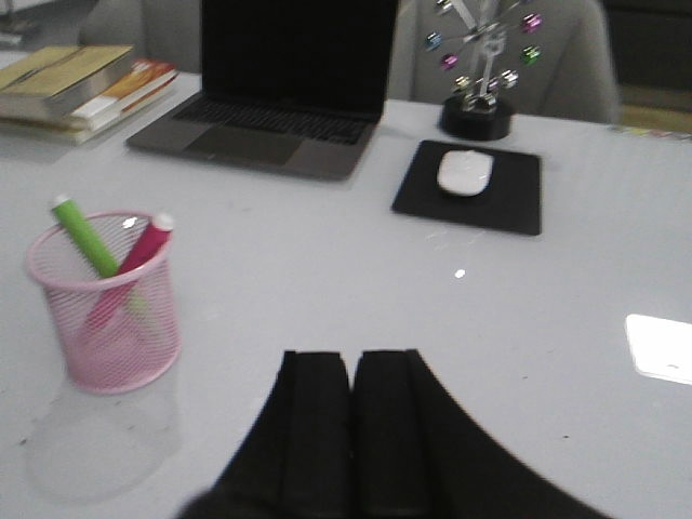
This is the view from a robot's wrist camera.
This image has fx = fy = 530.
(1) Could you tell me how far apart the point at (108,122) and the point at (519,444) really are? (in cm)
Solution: 66.8
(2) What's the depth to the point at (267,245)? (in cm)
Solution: 53.9
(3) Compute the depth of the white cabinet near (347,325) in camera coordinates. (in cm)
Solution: not in this picture
